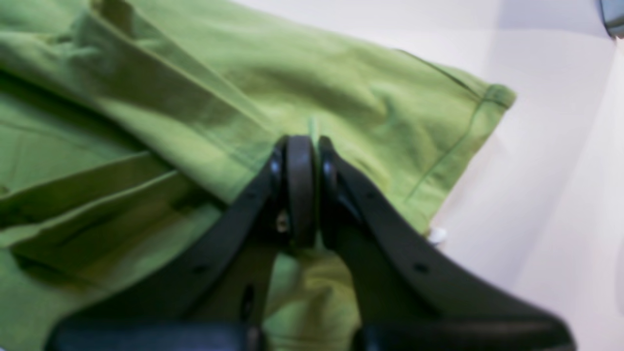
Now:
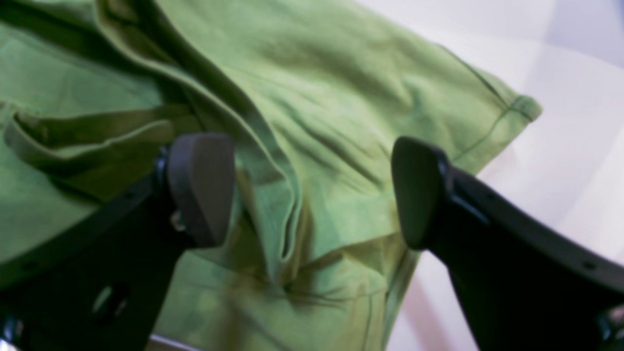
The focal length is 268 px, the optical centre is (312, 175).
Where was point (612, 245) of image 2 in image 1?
[619, 219]
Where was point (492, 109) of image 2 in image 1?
[466, 104]
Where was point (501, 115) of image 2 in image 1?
[476, 108]
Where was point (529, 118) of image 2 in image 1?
[504, 105]
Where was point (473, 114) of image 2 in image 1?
[448, 111]
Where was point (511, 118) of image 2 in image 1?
[486, 109]
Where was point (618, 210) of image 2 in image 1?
[617, 182]
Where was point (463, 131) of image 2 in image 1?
[442, 130]
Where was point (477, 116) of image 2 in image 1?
[452, 113]
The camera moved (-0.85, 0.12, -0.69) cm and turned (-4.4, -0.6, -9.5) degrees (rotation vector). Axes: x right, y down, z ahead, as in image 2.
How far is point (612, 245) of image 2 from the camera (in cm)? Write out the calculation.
In image 1: (619, 219)
Lens distortion: too large to triangulate
Estimated depth ≈ 23.9 cm
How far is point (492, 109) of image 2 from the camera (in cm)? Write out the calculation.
In image 1: (466, 104)
Lens distortion: small
Corrected for the turn = (466, 104) rotated by (4.4, 0.6, 9.5) degrees = (485, 109)
Parallax in x = 485 - 492 = -7 px, too small to triangulate
Estimated depth ≈ 14.4 cm
